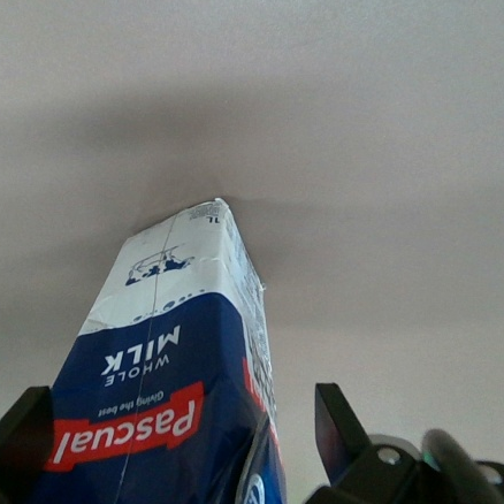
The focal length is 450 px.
From the end effector fingertips to the dark blue milk carton at (162, 397) it is 2.5 cm.
